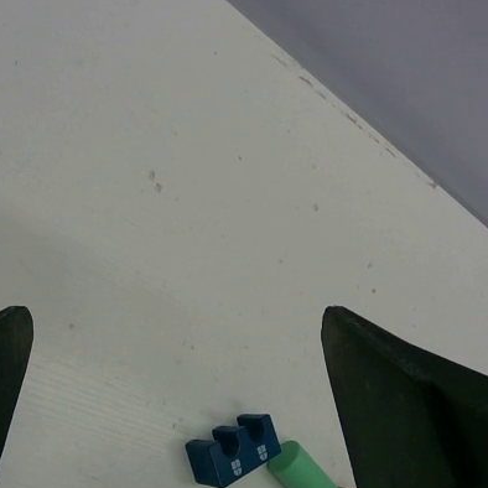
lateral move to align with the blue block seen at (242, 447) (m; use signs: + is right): 0.038
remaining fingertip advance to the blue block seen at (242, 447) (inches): 1.7
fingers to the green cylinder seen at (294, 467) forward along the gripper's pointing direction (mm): 41
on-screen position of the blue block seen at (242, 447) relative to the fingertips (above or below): below
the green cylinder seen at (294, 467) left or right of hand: right
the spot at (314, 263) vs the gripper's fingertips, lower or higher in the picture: higher
